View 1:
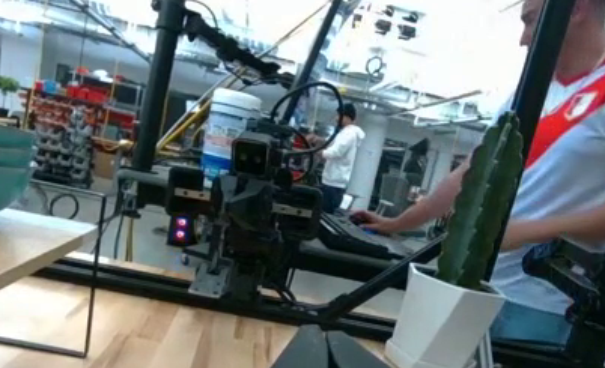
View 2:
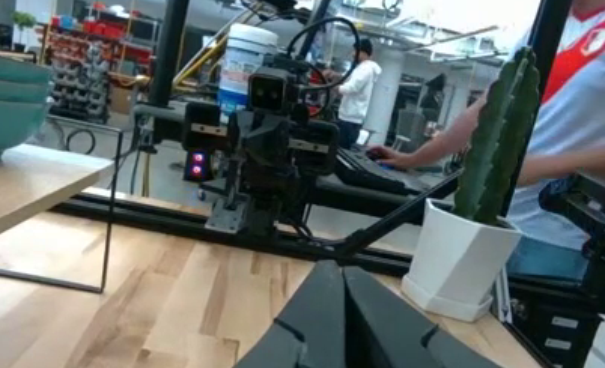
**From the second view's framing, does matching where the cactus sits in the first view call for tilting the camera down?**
no

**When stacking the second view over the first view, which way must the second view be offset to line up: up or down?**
down

